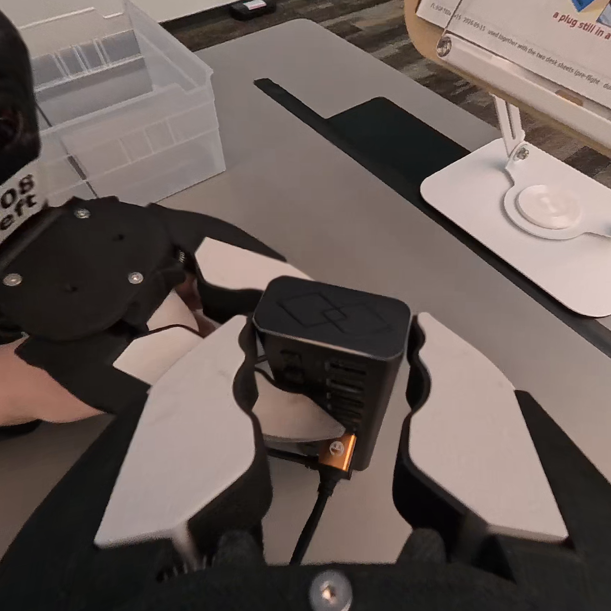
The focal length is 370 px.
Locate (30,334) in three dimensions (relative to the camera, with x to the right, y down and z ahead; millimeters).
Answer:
(-99, 12, 144)

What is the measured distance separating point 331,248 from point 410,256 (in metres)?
0.077

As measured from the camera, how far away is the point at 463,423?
77 millimetres

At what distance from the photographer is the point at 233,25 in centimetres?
257.1

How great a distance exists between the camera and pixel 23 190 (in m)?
0.147

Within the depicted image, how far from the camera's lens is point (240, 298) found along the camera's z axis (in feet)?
0.558

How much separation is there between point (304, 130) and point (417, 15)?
206 millimetres

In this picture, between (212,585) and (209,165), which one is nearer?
(212,585)

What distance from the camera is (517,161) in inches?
16.04

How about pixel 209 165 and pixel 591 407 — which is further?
pixel 209 165

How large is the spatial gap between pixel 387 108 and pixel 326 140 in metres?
0.106

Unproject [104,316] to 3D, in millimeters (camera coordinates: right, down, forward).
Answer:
(-76, 6, 149)

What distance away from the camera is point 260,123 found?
0.500 meters

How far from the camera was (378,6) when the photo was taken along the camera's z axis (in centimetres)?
266.6

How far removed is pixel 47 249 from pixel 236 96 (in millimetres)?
459

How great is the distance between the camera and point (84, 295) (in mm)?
153
